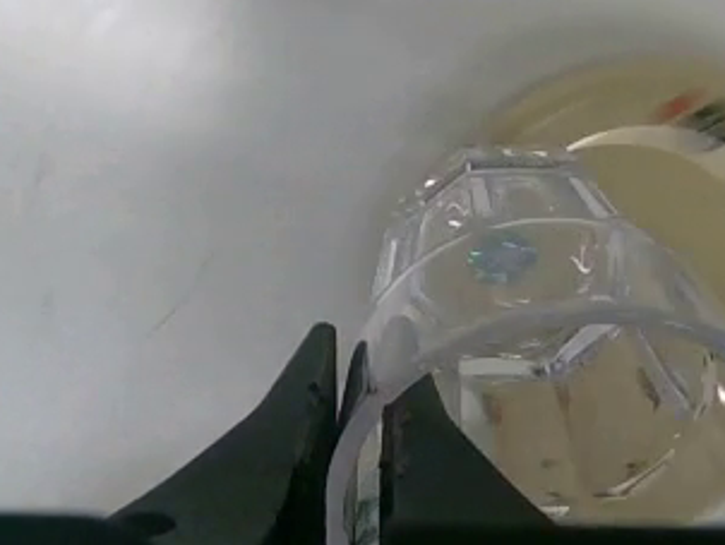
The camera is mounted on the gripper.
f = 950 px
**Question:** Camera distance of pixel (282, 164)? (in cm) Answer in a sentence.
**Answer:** I'd estimate 27.4 cm.

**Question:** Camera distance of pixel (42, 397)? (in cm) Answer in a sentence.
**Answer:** I'd estimate 28.7 cm.

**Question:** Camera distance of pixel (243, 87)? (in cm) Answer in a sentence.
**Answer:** I'd estimate 26.7 cm.

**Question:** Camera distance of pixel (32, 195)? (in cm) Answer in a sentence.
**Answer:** I'd estimate 27.1 cm.

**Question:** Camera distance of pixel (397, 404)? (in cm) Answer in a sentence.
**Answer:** I'd estimate 10.8 cm.

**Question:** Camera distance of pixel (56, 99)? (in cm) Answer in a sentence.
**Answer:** I'd estimate 26.4 cm.

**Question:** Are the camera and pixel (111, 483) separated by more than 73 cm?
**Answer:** No.

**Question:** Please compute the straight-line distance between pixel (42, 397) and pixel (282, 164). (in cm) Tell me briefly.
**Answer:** roughly 10.0 cm

